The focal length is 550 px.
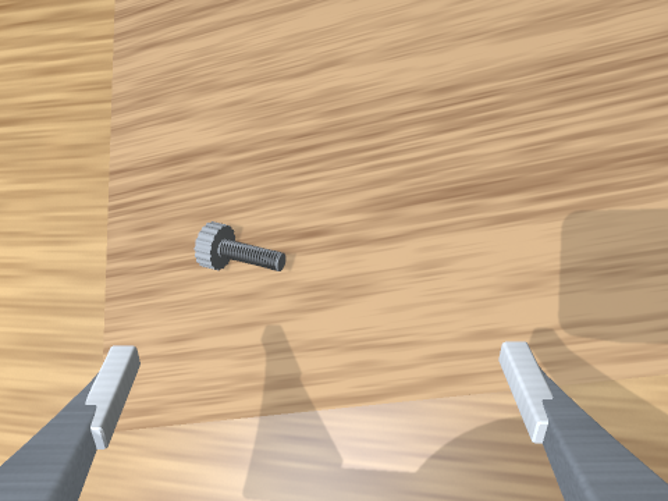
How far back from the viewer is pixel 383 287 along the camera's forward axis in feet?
0.701

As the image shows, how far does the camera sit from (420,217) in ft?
0.713

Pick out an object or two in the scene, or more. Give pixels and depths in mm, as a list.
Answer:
- bolt [224, 248]: 222 mm

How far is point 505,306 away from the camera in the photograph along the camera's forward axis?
200 mm

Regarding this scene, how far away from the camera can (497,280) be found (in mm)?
203

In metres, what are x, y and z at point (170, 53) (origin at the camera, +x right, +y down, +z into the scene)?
(-0.081, -0.098, 0.275)

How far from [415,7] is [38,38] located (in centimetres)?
20.9

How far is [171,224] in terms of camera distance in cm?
24.8

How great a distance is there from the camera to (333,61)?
248 mm

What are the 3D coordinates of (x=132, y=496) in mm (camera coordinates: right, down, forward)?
(-79, 97, 218)

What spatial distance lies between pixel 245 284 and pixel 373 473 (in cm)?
8.9

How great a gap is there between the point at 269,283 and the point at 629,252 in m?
0.134

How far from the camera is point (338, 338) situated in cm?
21.3

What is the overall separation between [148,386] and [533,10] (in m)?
0.222

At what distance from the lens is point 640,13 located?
21.6 centimetres
